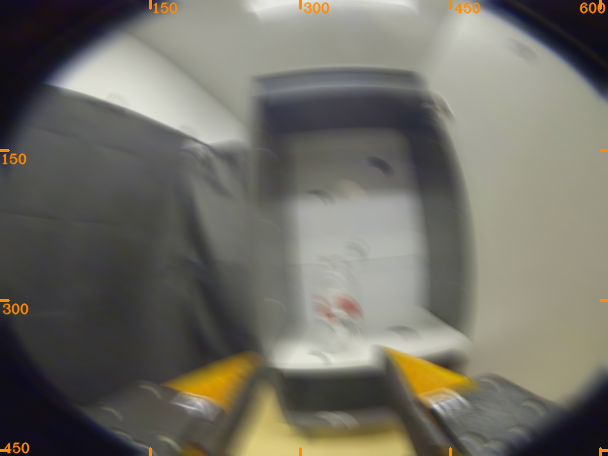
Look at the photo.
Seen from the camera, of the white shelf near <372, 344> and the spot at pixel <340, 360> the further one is the white shelf near <372, 344>.
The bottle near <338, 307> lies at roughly thirty-five centimetres from the camera.
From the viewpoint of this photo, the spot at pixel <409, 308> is fifty-six centimetres away.
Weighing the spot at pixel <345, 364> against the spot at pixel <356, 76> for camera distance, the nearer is the spot at pixel <345, 364>.
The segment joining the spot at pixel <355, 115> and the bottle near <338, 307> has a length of fifty-two centimetres.
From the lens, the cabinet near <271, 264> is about forty centimetres away.
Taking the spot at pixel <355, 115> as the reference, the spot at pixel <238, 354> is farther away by thirty-nine centimetres.
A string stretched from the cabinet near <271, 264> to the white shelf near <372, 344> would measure twenty-eight centimetres.
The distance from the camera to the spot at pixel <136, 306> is sixty-nine centimetres.
